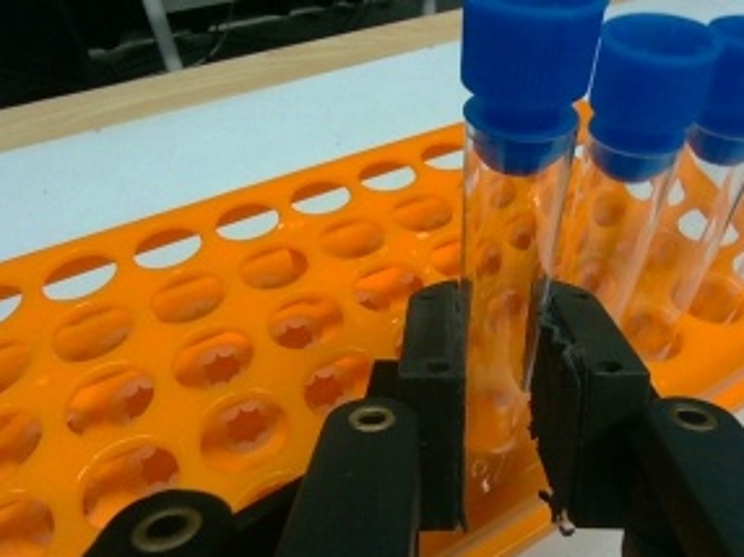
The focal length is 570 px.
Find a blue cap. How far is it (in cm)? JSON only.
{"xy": [531, 40], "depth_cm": 5.6}
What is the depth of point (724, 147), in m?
0.094
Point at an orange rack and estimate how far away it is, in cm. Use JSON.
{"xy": [128, 365], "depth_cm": 12.8}
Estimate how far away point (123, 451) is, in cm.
11.4
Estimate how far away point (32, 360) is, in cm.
12.9
